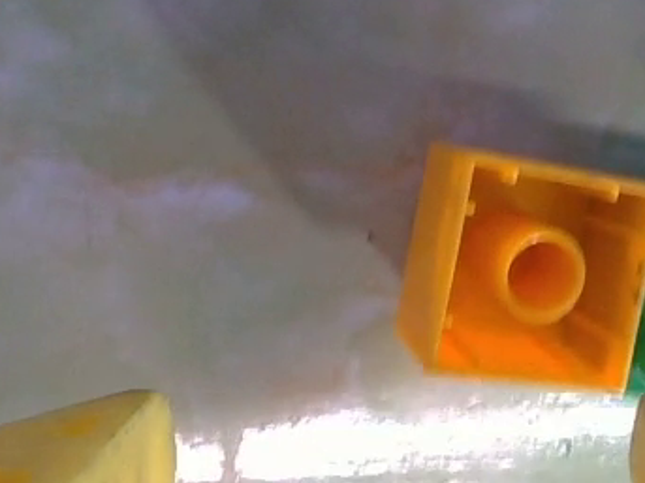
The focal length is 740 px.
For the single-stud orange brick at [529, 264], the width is 0.036 m.
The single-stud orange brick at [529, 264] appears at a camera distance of 0.112 m.
